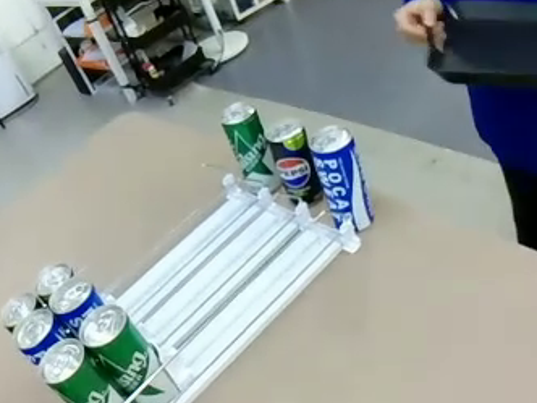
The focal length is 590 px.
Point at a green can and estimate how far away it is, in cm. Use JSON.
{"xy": [243, 131], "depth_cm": 76.8}
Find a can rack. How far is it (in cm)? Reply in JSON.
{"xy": [207, 295], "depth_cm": 73.3}
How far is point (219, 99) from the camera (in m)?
2.988
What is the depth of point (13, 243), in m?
1.004
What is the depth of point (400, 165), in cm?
215.8
